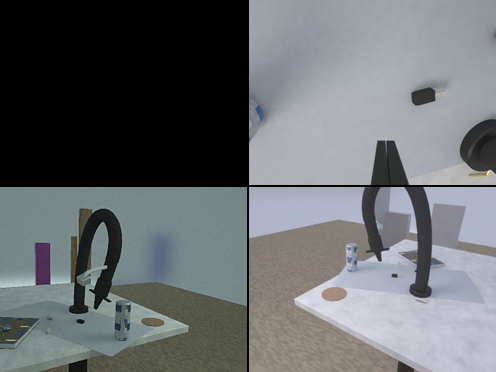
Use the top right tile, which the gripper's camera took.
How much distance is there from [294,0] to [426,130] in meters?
0.227

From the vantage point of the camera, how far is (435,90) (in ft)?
0.722

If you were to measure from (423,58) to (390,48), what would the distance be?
4.6cm

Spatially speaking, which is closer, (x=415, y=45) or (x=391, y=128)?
(x=415, y=45)

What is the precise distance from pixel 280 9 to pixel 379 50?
0.104m

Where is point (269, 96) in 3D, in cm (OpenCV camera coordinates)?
(-11.1, 0.5, 18.5)

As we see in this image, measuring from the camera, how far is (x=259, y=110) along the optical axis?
179 millimetres

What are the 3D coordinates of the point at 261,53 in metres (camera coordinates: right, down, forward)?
(-0.109, -0.039, 0.170)

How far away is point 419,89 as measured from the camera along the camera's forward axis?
225 mm

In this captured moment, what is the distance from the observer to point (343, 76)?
0.644 ft

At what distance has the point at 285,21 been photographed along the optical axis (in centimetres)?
16.5

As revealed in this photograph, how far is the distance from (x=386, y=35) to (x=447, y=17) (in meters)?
0.076

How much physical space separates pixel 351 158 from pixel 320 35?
0.536 ft

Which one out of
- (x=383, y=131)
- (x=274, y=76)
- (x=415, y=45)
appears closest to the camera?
(x=274, y=76)

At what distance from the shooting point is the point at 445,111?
0.248m

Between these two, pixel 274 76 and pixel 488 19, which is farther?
pixel 488 19

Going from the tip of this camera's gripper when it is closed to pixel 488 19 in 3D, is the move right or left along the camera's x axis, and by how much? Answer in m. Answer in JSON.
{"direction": "right", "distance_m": 0.131}

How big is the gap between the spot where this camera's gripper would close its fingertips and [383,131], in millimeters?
86

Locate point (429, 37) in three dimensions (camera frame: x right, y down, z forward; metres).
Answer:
(0.067, -0.065, 0.204)

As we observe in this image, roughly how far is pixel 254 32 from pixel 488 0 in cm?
25.7

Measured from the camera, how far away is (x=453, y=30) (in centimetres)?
20.8

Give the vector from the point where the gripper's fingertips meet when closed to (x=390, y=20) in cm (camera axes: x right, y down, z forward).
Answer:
(0.8, -12.1, 3.6)

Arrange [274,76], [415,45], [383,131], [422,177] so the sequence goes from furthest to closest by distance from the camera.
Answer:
[422,177] → [383,131] → [415,45] → [274,76]

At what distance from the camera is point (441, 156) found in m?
0.278

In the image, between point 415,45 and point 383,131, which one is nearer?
point 415,45

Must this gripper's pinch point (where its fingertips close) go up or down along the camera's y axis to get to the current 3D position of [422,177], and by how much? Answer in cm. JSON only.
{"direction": "down", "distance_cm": 9.9}

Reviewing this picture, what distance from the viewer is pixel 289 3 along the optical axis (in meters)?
0.161
